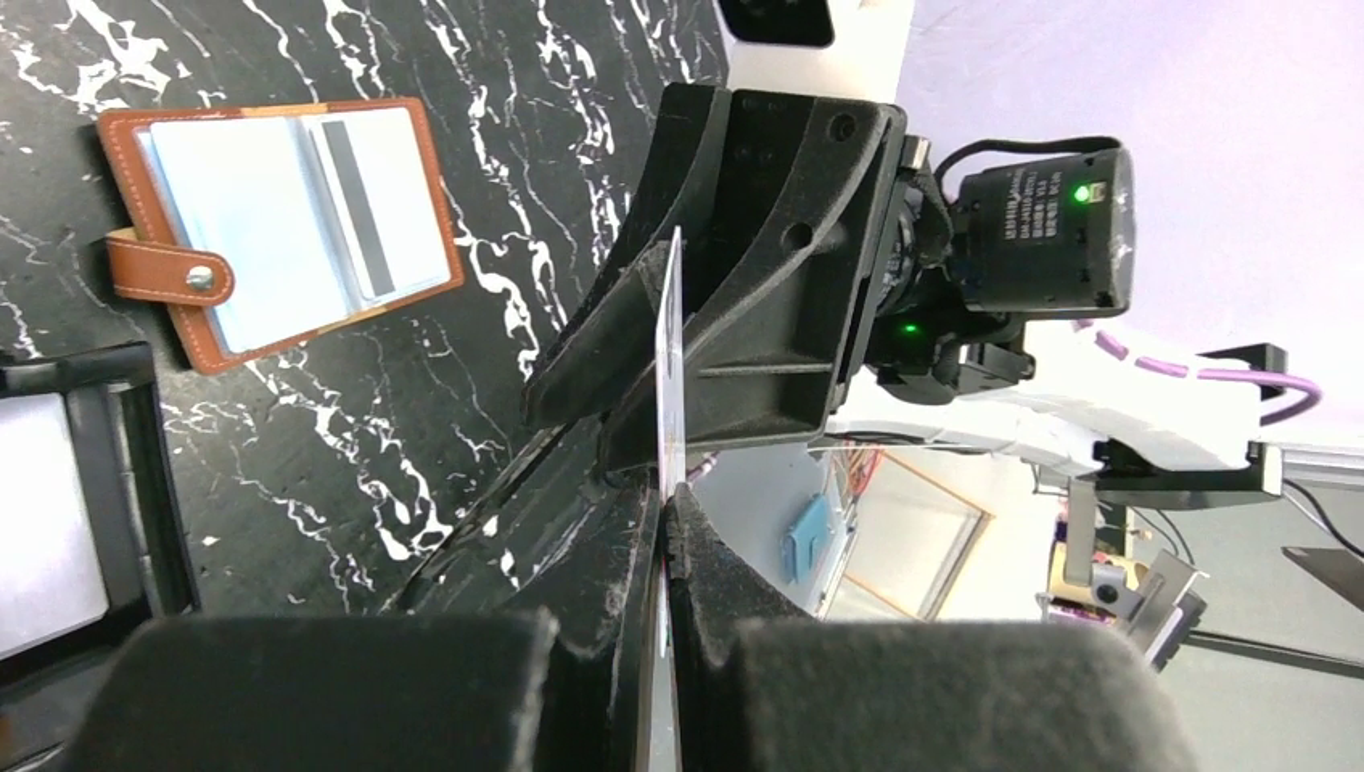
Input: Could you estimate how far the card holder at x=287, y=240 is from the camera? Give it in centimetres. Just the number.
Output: 31.4
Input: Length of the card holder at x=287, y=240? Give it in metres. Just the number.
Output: 0.166
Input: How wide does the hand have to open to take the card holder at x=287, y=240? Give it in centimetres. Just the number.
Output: 10.6
